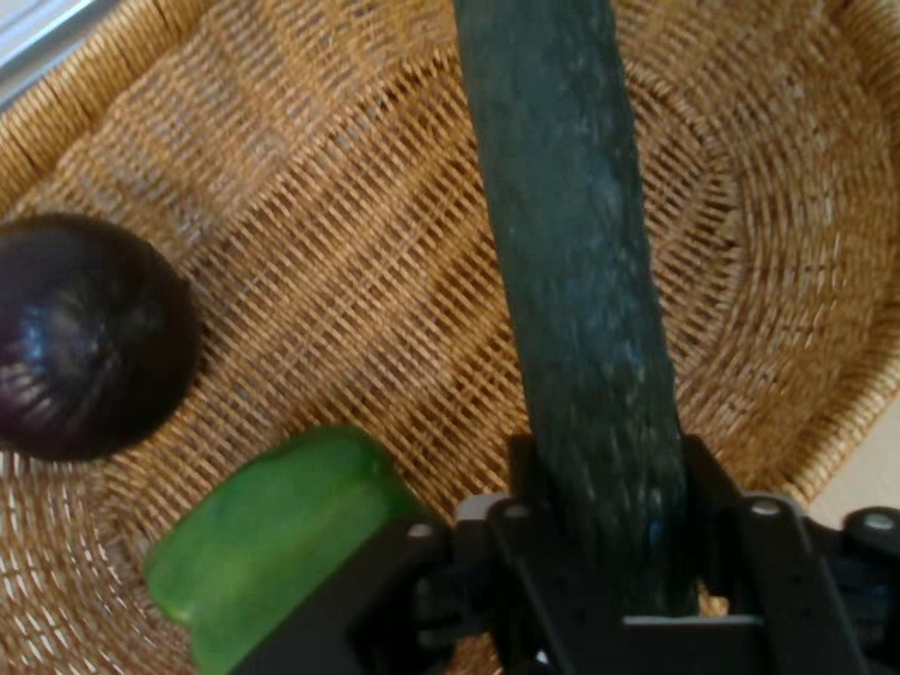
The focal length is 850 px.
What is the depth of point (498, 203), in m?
0.161
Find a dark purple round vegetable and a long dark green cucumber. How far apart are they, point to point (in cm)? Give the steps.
Dark purple round vegetable: pixel (86, 352), depth ≈ 26.0 cm
Long dark green cucumber: pixel (571, 269), depth ≈ 15.3 cm
Difference in the image plane ≈ 13.3 cm
Depth difference = 26.0 - 15.3 = 10.7 cm
Total distance = sqrt(difference in the image plane^2 + depth difference^2) = sqrt(13.3^2 + 10.7^2) = 17.1 cm
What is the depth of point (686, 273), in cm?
31.1
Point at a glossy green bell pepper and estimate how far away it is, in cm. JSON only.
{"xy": [274, 556], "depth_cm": 23.6}
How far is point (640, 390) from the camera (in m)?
0.154
